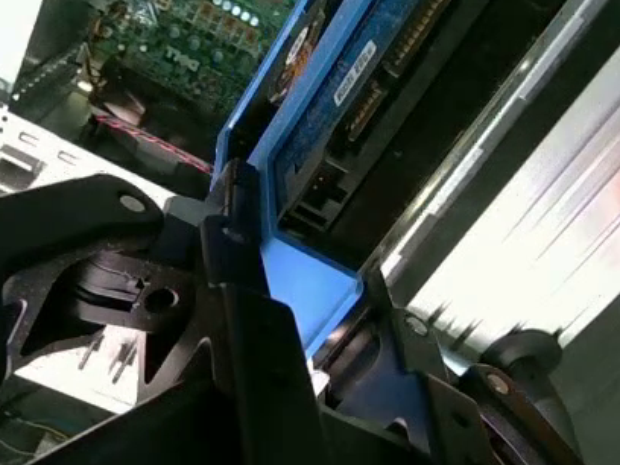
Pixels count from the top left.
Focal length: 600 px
Operator: Tell me: the blue carrier at (306, 151) or point (205, 292), which is nearer the camera? Use a full sentence.
Robot: Depth-wise, of the blue carrier at (306, 151) and point (205, 292), the nearer is point (205, 292).
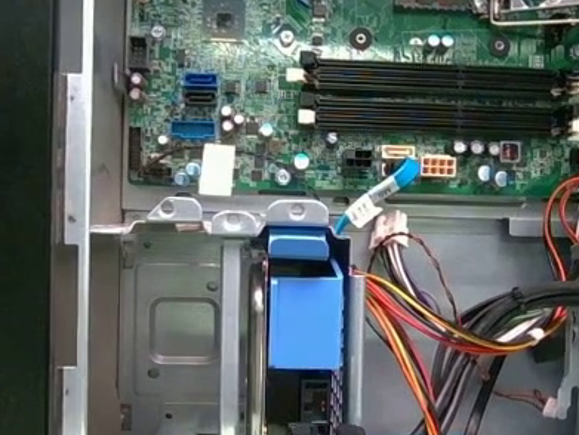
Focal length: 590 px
Operator: Tell me: point (98, 193) or the disk at (305, 309), which is nearer the camera? Use a full sentence.
Robot: Depth-wise, of point (98, 193) and the disk at (305, 309), the nearer is the disk at (305, 309).
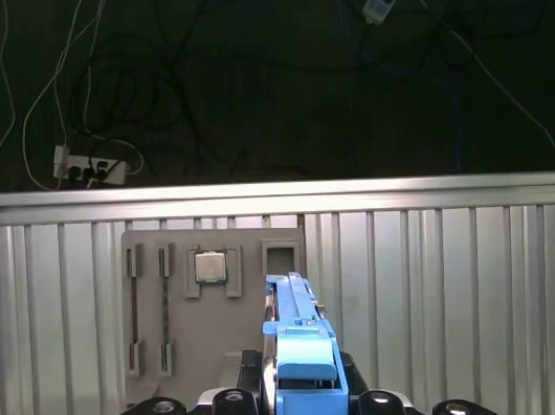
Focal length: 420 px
Operator: Tell me: the ribbed silver metal table at (449, 295) or the disk at (297, 321), which is nearer the camera? Use a full sentence.
Robot: Depth-wise, of the ribbed silver metal table at (449, 295) and the disk at (297, 321), the nearer is the disk.
